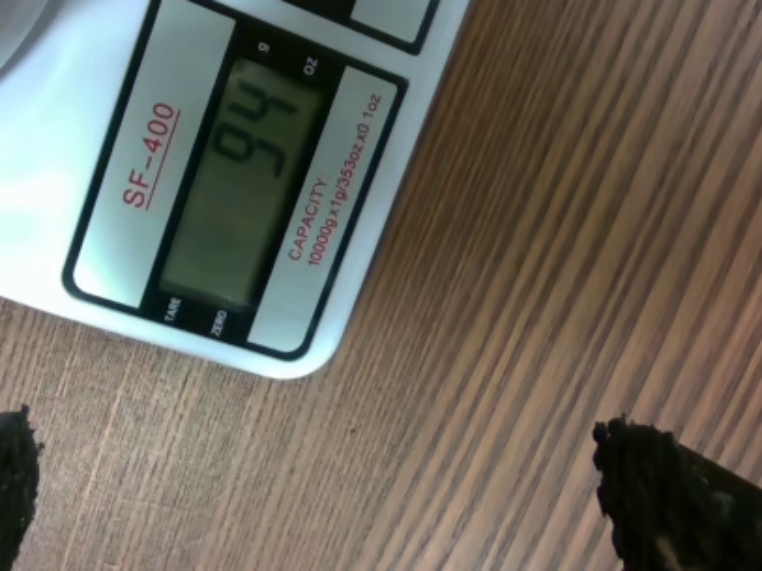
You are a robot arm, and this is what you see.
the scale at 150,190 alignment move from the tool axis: left: 3.8 cm, then up: 2.5 cm
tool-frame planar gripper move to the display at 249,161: left: 1.7 cm, then up: 2.9 cm
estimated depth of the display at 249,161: 12.9 cm
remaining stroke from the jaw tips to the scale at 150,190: 4.8 cm
